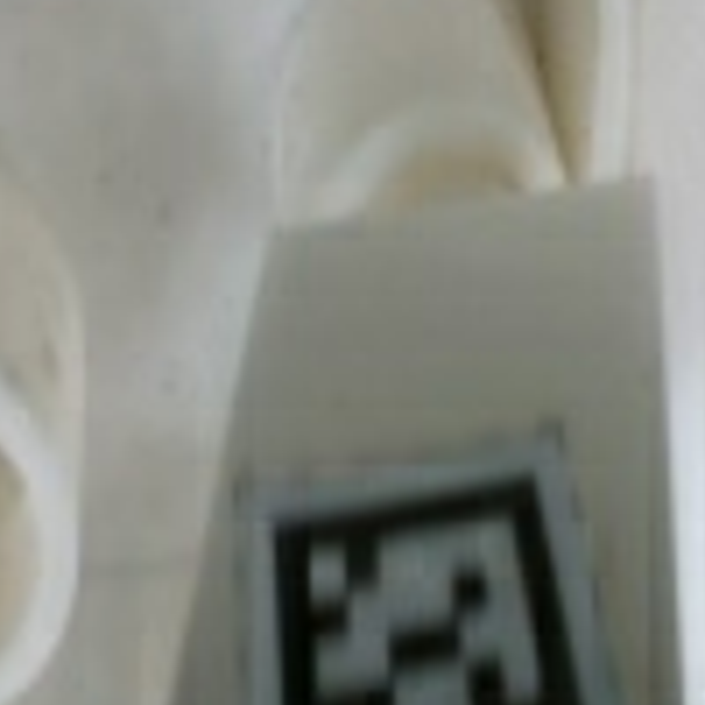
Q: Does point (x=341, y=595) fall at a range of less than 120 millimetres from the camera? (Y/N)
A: Y
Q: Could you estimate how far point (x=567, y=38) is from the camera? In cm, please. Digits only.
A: 11.9
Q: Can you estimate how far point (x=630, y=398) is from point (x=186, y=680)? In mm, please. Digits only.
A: 36
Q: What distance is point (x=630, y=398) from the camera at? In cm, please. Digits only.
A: 8.4
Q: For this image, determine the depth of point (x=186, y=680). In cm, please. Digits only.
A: 7.1
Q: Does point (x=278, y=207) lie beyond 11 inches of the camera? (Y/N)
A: N
